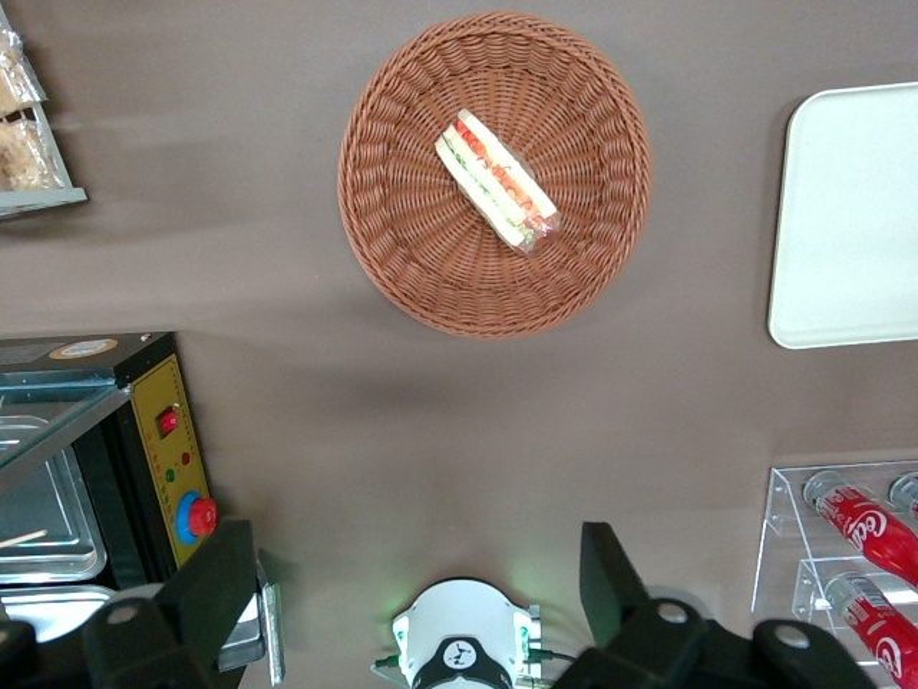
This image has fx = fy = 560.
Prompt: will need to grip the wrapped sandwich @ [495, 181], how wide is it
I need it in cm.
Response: 5.3 cm

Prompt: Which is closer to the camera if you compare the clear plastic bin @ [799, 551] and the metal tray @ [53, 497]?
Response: The metal tray

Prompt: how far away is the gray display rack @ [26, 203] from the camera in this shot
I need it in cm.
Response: 51.8 cm

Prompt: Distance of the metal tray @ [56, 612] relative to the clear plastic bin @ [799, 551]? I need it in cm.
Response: 88.8 cm

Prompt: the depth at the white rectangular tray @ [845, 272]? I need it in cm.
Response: 60.1 cm

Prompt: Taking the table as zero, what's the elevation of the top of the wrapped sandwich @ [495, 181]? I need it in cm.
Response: 13.3 cm

